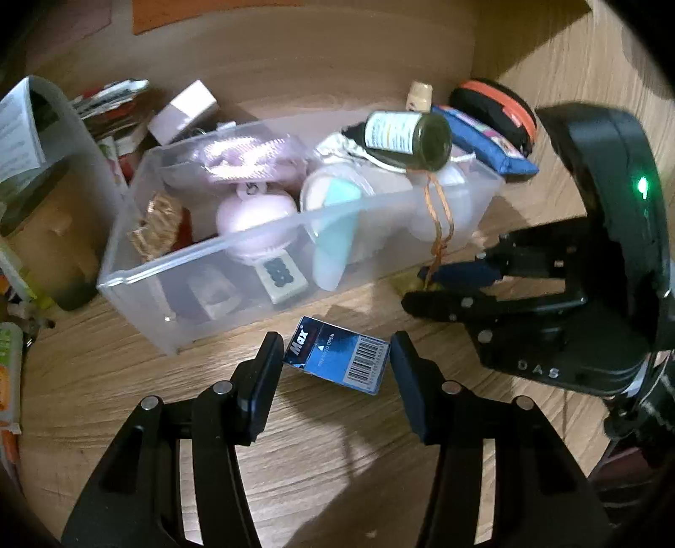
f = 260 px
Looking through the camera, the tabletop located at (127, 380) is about 12.1 centimeters away.
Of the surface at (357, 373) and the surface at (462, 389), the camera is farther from the surface at (357, 373).
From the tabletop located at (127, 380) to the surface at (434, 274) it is 22.7 centimeters.
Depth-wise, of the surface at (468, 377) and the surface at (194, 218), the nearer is the surface at (468, 377).
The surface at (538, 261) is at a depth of 12.4 centimeters.
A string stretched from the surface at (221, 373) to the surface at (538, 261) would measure 20.5 centimeters.
